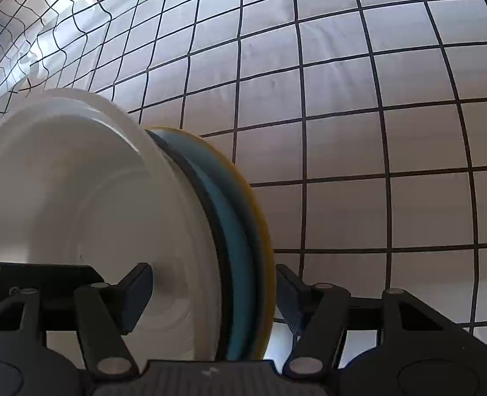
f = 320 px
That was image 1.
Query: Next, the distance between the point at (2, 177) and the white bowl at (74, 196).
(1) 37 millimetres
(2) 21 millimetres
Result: 1
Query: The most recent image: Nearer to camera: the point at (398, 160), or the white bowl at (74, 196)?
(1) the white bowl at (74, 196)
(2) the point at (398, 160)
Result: 1
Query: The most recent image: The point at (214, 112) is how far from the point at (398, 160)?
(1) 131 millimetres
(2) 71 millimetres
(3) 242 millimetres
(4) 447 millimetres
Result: 1
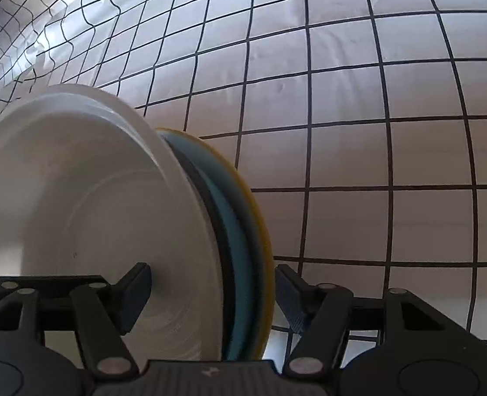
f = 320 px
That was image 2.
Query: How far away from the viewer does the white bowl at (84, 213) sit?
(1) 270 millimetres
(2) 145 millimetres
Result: 2
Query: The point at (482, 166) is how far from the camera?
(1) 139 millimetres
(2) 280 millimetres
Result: 1
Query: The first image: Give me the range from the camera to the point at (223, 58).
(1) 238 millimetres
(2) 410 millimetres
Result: 1
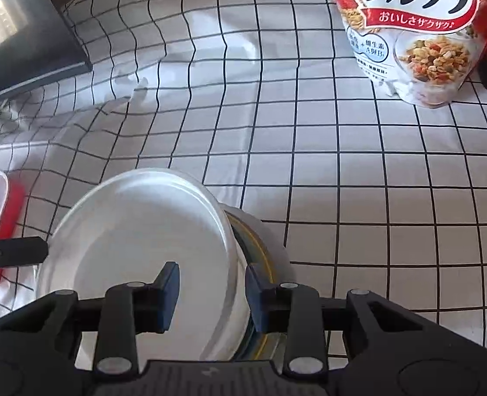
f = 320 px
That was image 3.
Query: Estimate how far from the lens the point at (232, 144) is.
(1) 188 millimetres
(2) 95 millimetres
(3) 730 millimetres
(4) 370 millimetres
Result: 4
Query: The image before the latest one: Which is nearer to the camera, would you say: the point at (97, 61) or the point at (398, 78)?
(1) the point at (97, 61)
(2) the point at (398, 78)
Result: 2
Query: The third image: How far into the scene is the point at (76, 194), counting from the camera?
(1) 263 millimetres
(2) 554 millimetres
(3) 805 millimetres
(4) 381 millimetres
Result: 4
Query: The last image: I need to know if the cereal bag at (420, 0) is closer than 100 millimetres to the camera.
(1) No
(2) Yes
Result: 1
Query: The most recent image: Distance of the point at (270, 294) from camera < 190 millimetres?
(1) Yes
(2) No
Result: 1
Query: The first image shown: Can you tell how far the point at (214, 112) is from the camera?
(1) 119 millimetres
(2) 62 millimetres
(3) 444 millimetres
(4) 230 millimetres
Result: 4
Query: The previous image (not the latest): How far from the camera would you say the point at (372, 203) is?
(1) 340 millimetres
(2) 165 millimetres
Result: 2
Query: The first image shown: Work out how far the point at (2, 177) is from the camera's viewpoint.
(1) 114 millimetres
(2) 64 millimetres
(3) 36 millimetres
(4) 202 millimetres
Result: 1
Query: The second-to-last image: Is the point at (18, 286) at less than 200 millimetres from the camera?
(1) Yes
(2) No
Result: 1
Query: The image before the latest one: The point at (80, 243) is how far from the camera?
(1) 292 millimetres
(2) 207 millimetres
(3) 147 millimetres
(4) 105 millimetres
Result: 3
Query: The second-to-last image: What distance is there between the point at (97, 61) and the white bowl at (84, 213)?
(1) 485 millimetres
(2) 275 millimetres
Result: 2
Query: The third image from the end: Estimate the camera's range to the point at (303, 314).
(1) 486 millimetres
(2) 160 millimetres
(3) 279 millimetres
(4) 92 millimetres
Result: 4
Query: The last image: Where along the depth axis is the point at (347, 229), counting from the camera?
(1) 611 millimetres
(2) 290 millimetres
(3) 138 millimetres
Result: 2
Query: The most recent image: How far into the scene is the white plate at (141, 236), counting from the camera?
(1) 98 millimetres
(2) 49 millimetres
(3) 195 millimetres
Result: 3
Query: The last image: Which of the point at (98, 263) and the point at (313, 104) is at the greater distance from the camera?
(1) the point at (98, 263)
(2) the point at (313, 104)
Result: 2
